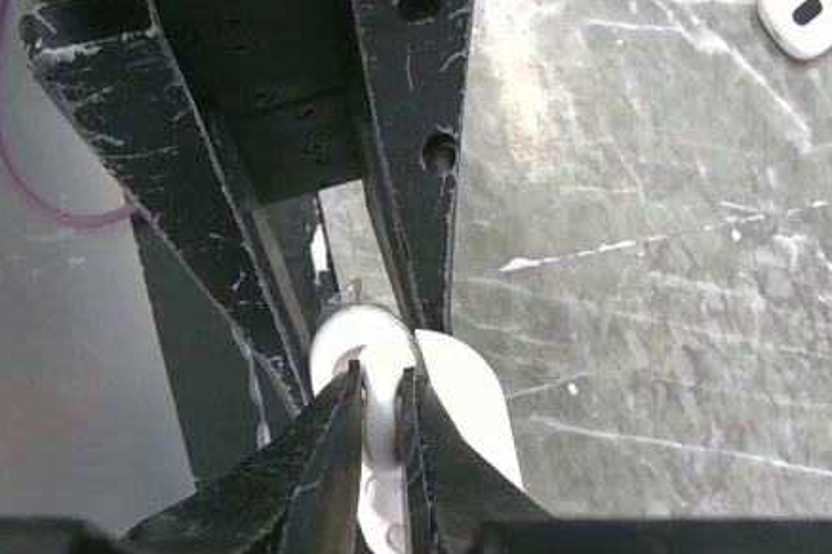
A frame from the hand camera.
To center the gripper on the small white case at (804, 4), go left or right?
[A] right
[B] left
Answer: A
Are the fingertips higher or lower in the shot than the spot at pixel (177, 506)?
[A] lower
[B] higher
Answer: B
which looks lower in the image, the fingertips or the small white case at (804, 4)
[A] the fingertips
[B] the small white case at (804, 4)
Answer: A
